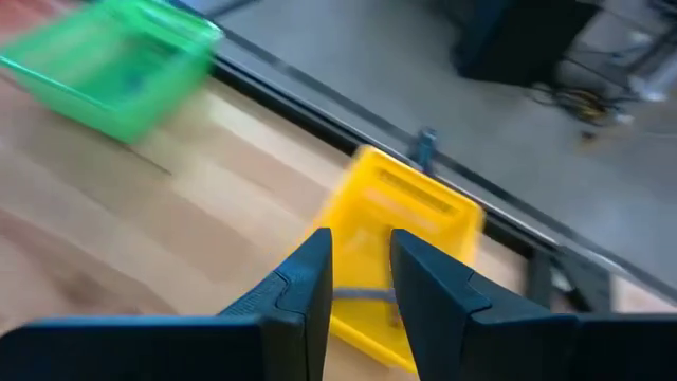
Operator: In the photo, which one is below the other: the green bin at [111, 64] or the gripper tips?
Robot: the gripper tips
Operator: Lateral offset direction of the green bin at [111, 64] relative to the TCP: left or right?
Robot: left
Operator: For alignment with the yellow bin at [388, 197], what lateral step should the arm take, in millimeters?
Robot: right 37 millimeters
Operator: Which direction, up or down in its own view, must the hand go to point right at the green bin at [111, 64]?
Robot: up
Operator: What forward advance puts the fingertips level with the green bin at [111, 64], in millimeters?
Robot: 281 millimeters
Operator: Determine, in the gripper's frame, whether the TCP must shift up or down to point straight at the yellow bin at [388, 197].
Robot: down
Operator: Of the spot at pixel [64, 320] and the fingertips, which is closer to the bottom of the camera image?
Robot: the spot at pixel [64, 320]
